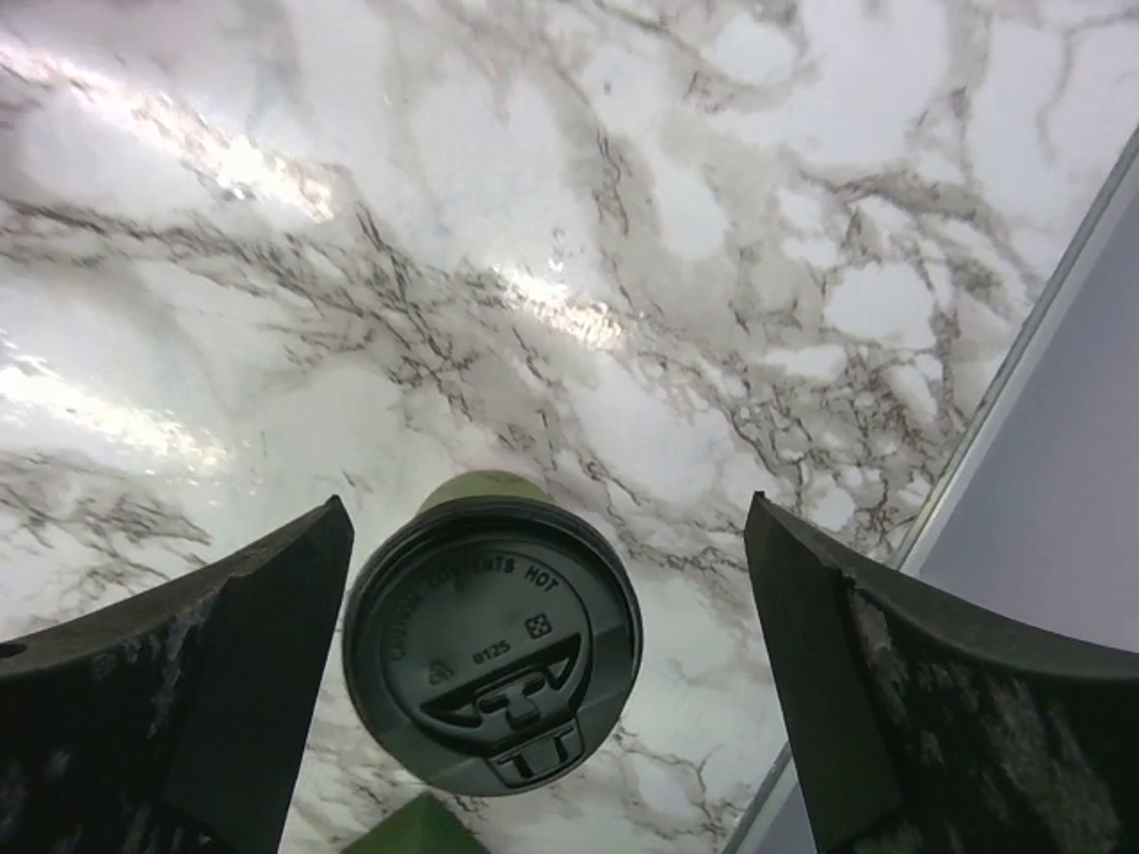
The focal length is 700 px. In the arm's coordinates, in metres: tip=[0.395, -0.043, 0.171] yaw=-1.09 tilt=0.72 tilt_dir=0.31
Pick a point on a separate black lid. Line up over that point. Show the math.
Separate black lid: pixel (492, 623)
Going straight down, the gripper lands at: (505, 418)
Error right in the image ≈ -0.011 m
Error up in the image ≈ -0.041 m
Image right, in the arm's axes = (cos(yaw), sin(yaw)) = (cos(-1.09), sin(-1.09)) = (0.462, -0.887)
Image up, in the arm's axes = (-sin(yaw), cos(yaw)) = (0.887, 0.462)
Move = error right × image right + error up × image up = -0.011 × (0.462, -0.887) + (-0.041) × (0.887, 0.462) = (-0.041, -0.009) m
New position = tip + move = (0.395, -0.043) + (-0.041, -0.009) = (0.354, -0.052) m
Length of the move = √((-0.041)² + (-0.009)²) = 0.042 m
Lined up before the move (within 0.02 m)? 0.042 ≥ 0.02, so no
